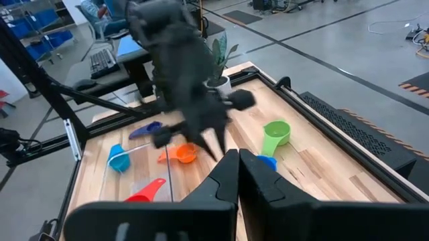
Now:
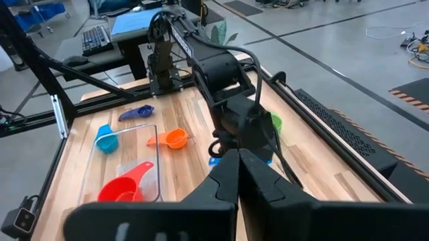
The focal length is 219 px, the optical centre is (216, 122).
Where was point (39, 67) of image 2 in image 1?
[50, 94]
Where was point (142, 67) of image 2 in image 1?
[148, 85]
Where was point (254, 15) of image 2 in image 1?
[254, 23]
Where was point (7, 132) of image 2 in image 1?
[25, 159]
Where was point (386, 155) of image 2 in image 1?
[403, 152]
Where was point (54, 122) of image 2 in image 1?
[68, 145]
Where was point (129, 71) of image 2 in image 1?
[136, 89]
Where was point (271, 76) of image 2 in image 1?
[275, 82]
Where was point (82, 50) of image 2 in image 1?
[90, 73]
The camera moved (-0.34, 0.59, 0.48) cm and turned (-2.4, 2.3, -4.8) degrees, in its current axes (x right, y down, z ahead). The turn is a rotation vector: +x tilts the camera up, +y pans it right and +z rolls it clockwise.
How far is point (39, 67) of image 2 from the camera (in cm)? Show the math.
In image 1: (50, 94)
Lens distortion: small
Corrected for the turn = (50, 94) rotated by (2.4, -2.3, 4.8) degrees = (38, 69)
Parallax in y = 69 - 67 = 2 px, too small to triangulate
Depth by eye: about 68.4 cm
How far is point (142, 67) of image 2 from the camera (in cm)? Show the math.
In image 1: (148, 85)
Lens distortion: small
Corrected for the turn = (148, 85) rotated by (2.4, -2.3, 4.8) degrees = (141, 69)
Parallax in y = 69 - 67 = 2 px, too small to triangulate
Depth by eye: about 114.6 cm
